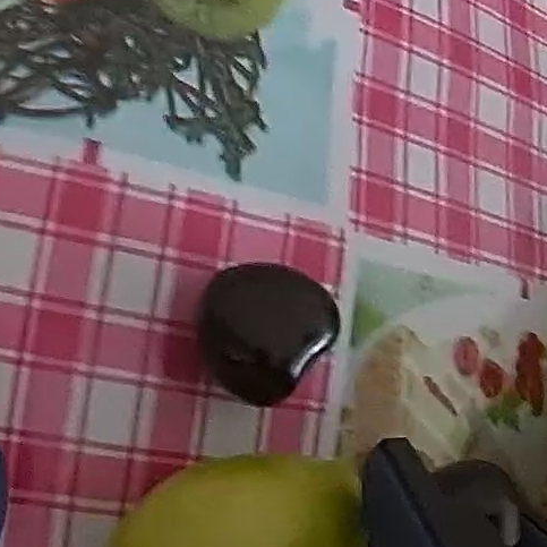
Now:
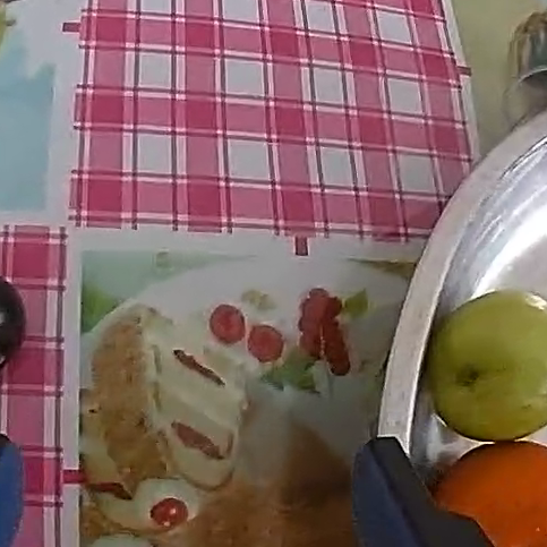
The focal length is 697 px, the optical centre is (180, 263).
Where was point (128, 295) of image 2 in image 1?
[393, 313]
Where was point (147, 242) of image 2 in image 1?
[414, 261]
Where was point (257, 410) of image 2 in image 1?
[477, 442]
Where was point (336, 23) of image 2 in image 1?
out of view
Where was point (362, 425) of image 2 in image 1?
[543, 464]
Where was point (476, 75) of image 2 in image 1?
out of view
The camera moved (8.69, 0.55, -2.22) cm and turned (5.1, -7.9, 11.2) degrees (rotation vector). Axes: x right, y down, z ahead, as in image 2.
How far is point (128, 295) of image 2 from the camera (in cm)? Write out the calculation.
Match in image 1: (393, 313)
Lens distortion: too large to triangulate
Estimated depth ≈ 17.2 cm
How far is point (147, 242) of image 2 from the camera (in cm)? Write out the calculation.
Match in image 1: (414, 261)
Lens distortion: too large to triangulate
Estimated depth ≈ 17.6 cm
